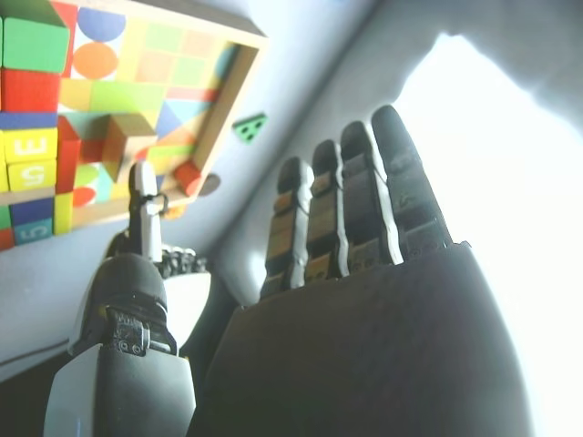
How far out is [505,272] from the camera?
494mm
